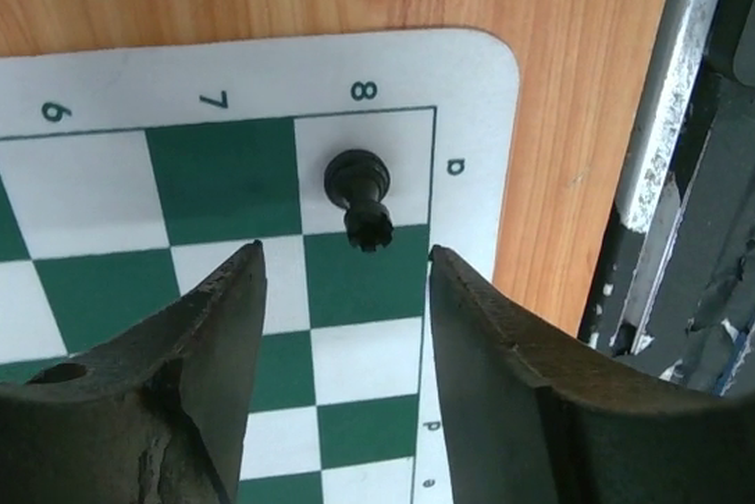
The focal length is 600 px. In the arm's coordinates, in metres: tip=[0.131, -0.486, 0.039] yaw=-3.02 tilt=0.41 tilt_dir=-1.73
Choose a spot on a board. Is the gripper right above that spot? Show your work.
Board: pixel (4, 198)
Going straight down, the gripper lands at: (338, 208)
Offset right in the picture ≈ -0.085 m
Offset up in the picture ≈ 0.009 m
Picture right, in the arm's axes = (cos(yaw), sin(yaw)) = (cos(-3.02), sin(-3.02)) = (-0.993, -0.121)
Picture up, in the arm's axes = (-sin(yaw), cos(yaw)) = (0.121, -0.993)
Move = offset right × picture right + offset up × picture up = -0.085 × (-0.993, -0.121) + 0.009 × (0.121, -0.993) = (0.085, 0.001) m
New position = tip + move = (0.131, -0.486) + (0.085, 0.001) = (0.216, -0.485) m
Length of the move = √(0.085² + 0.001²) = 0.085 m
Lined up (within 0.02 m)? 0.085 ≥ 0.02, so no
